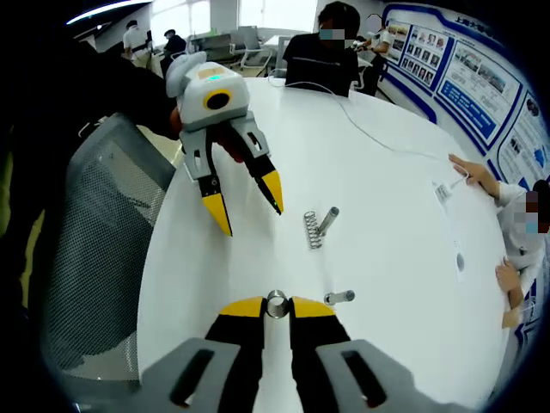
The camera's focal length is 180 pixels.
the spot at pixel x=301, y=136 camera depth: 358 mm
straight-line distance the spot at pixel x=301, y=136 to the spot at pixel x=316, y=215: 190 mm
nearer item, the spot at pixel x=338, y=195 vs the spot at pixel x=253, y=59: The spot at pixel x=338, y=195
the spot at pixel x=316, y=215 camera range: 263 mm
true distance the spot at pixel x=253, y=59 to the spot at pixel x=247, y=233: 2272 mm
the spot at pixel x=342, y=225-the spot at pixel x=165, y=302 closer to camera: The spot at pixel x=165, y=302
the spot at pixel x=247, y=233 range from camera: 241 mm
